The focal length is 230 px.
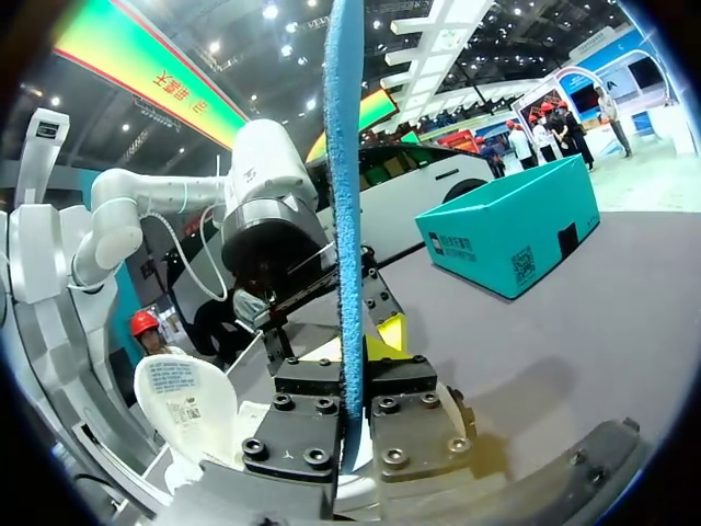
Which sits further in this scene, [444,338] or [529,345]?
[444,338]

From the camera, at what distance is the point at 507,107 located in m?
5.64

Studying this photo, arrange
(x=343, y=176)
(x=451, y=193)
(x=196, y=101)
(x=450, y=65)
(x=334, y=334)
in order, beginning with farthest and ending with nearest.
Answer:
(x=450, y=65) → (x=196, y=101) → (x=451, y=193) → (x=334, y=334) → (x=343, y=176)

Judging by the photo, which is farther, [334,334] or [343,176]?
[334,334]

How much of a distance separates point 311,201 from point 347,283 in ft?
0.68

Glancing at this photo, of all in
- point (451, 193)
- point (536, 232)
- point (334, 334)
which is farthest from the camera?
point (451, 193)

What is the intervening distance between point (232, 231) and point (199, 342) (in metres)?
3.63

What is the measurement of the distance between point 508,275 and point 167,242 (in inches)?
213.76

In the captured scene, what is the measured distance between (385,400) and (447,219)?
38.1cm

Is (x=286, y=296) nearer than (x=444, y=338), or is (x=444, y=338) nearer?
(x=286, y=296)

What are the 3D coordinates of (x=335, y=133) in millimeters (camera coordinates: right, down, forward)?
(-5, -37, 65)

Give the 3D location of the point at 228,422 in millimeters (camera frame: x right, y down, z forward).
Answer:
(-84, 115, 109)

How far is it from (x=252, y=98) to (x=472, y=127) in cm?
651.0

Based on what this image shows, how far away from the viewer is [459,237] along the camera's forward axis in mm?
373

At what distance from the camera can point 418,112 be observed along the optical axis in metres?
6.18

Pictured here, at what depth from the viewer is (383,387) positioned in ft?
0.24

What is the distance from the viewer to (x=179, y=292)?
8.492 ft

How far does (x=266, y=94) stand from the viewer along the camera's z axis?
460.7 centimetres

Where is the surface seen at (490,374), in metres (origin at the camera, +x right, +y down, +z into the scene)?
(0.137, 0.122, 0.180)

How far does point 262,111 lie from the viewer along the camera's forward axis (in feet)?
16.48

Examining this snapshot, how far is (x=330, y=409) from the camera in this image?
6.4 cm

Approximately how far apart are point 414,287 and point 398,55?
7.12 m

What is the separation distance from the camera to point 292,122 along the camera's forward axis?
5.73 meters
